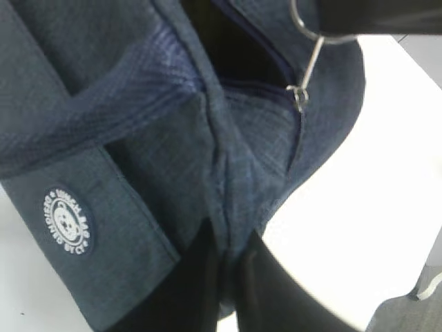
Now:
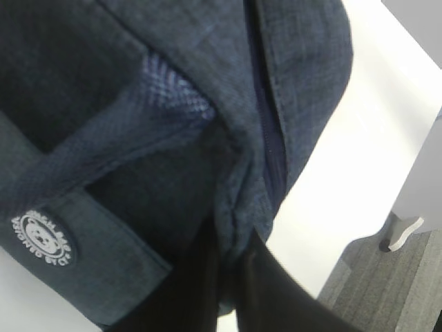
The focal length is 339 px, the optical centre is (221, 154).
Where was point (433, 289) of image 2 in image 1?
out of view
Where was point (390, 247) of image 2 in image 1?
[419, 295]
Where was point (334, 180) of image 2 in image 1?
[364, 237]
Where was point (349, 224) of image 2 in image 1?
[380, 285]
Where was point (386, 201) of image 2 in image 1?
[419, 261]
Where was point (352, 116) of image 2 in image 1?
[382, 169]
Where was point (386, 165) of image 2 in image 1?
[418, 221]
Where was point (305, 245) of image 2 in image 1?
[334, 308]
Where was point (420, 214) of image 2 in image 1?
out of view
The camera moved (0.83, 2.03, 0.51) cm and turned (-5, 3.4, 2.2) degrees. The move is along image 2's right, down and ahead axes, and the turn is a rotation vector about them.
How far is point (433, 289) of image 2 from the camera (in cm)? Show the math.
Match in image 1: out of view, so can't triangulate
Depth by eye: about 152.6 cm
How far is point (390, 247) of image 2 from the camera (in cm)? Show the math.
Match in image 1: (419, 295)
Lens distortion: small
Without the rotation = (419, 295) rotated by (5, -3.4, -2.2) degrees = (392, 251)
Shift in y = 251 - 247 = 4 px, too small to triangulate
Depth by eye: about 152.5 cm
